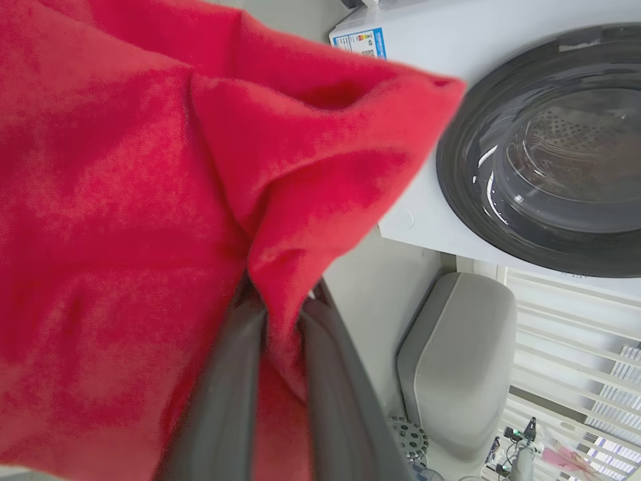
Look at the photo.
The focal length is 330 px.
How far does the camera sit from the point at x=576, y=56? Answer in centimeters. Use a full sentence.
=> The range from the camera to the point at x=576, y=56 is 47.3cm.
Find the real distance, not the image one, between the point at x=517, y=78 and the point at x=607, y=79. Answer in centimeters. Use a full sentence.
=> The straight-line distance between the point at x=517, y=78 and the point at x=607, y=79 is 11.2cm.
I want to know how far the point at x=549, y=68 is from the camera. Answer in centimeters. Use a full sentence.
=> The depth at the point at x=549, y=68 is 50.0cm.
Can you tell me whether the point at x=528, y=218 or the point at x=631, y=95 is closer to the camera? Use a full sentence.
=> Depth-wise, of the point at x=528, y=218 and the point at x=631, y=95, the nearer is the point at x=631, y=95.
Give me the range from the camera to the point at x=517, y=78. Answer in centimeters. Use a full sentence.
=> The distance from the camera to the point at x=517, y=78 is 52.8cm.
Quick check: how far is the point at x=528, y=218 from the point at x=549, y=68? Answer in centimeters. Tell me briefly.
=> Straight-line distance, the point at x=528, y=218 to the point at x=549, y=68: 27.4cm.
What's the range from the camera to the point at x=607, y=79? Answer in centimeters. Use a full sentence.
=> In this image, the depth of the point at x=607, y=79 is roughly 48.7cm.
